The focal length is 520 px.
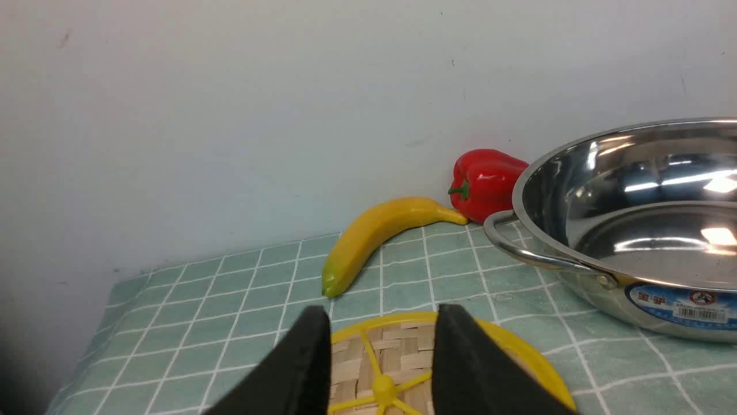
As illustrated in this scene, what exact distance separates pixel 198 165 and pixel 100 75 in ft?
0.420

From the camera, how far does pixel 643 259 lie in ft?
1.466

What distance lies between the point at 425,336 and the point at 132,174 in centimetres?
38.9

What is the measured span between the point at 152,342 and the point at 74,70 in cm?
28.2

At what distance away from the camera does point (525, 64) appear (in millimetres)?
526

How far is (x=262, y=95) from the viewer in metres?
0.537

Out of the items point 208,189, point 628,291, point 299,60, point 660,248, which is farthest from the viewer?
point 208,189

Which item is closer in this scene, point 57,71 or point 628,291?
point 628,291

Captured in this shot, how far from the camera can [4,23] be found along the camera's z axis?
1.651 feet

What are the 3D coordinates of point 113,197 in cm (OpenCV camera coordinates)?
(-29.2, -1.8, 59.2)

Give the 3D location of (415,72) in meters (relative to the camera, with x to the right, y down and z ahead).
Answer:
(0.045, -0.143, 0.527)

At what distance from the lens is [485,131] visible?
1.830 ft

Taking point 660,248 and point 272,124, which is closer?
point 660,248

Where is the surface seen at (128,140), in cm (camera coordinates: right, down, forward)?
(-25.9, -7.9, 55.9)

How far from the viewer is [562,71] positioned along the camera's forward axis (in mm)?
529

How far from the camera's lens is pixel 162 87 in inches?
20.97

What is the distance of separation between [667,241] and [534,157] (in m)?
0.164

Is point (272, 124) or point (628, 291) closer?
point (628, 291)

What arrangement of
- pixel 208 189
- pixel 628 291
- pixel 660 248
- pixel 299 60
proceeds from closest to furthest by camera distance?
pixel 628 291, pixel 660 248, pixel 299 60, pixel 208 189

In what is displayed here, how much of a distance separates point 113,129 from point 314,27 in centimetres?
24.0

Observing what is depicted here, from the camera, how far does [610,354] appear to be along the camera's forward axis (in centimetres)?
35.4

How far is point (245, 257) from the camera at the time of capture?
60.4 centimetres

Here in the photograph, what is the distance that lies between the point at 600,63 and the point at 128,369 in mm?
534
